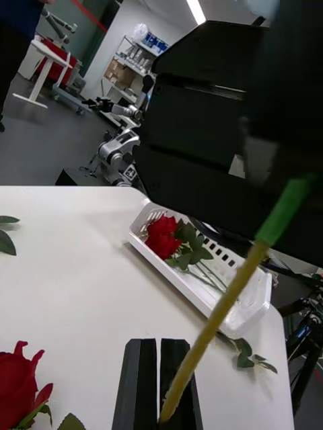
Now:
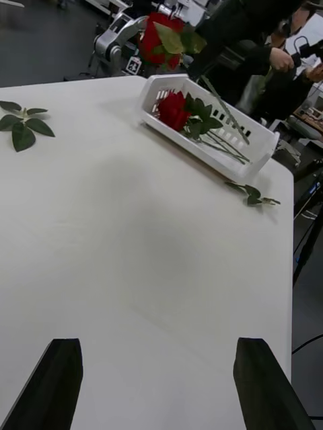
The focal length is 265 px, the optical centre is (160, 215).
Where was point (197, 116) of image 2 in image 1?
[187, 244]
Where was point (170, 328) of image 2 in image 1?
out of view
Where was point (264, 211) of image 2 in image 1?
[256, 378]
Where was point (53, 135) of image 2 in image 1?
[15, 253]
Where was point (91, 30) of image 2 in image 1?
[101, 135]
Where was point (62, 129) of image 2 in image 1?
[30, 245]
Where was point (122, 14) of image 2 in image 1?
[130, 130]
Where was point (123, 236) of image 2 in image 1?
out of view
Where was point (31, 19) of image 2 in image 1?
[50, 118]
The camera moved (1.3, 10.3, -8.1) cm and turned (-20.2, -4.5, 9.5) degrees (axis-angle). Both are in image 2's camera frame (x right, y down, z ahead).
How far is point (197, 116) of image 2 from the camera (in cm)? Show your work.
Match in image 1: (187, 244)
Lens distortion: small
Without the rotation = (187, 244) rotated by (20.2, 4.5, -9.5) degrees = (206, 142)
Parallax in y = 142 - 116 = 26 px
Pixels from centre = 142 - 215 = -73 px
Depth = (focal length * move down - pixels from centre * move ahead) / parallax = (265 * 10.3 - (-73) * (-8.1)) / 26 = (2729.5 - 591.3) / 26 = 2138.2 / 26 = 82.2 cm
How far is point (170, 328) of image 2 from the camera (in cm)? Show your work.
Match in image 1: out of view, so can't triangulate
Estimated depth ≈ 33.1 cm
